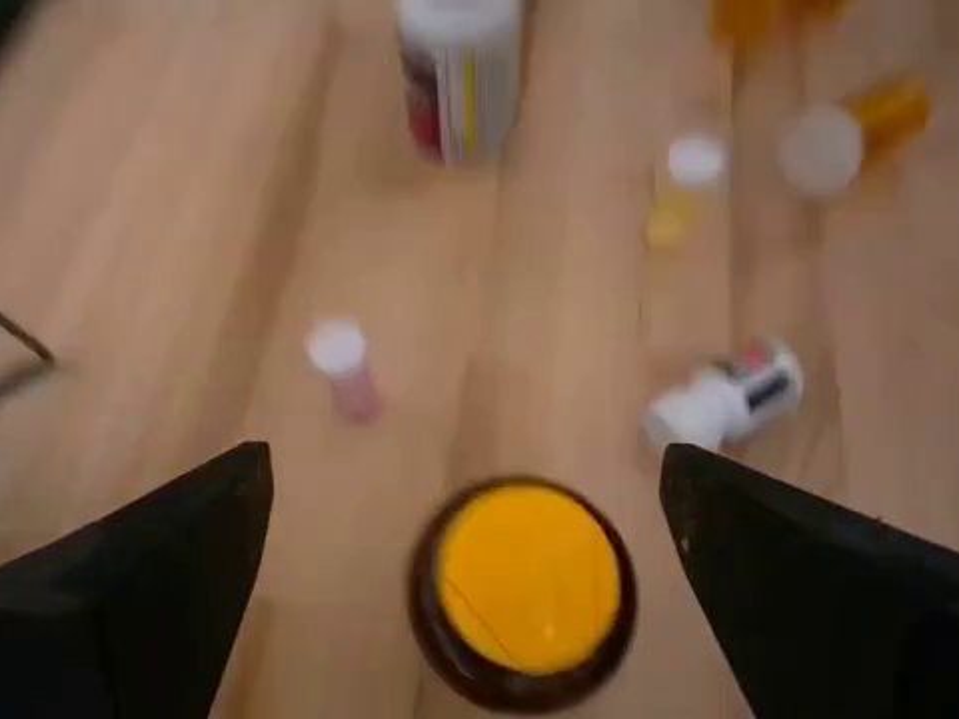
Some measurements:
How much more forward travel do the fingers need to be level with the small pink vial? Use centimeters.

Approx. 17.7 centimetres

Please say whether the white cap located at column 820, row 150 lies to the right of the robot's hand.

Yes

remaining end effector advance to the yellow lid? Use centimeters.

Approx. 4.3 centimetres

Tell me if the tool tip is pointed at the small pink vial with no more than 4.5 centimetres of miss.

No

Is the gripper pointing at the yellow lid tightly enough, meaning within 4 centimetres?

No

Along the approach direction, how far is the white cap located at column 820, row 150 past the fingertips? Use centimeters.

Approx. 28.0 centimetres

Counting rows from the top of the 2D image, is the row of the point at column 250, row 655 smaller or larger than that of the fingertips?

Larger

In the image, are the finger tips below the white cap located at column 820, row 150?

Yes

